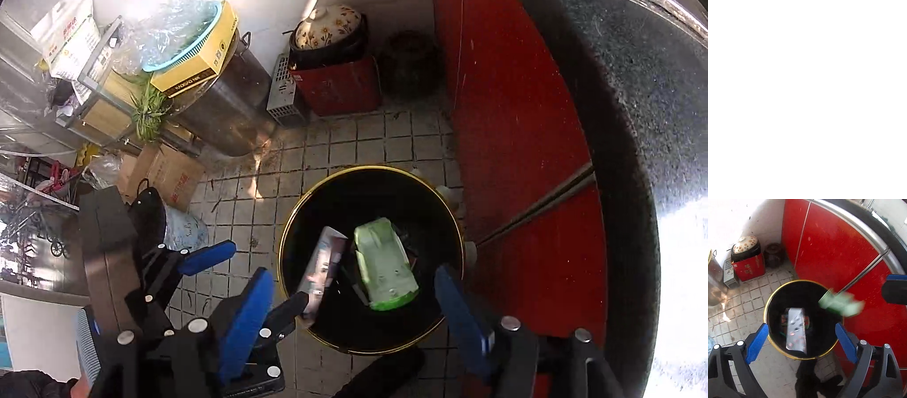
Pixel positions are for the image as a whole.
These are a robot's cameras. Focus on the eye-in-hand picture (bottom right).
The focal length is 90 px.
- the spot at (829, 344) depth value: 278 millimetres.
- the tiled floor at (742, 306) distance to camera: 677 millimetres.
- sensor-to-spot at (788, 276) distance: 890 millimetres.
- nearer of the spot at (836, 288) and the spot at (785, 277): The spot at (836, 288).
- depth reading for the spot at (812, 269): 512 millimetres.
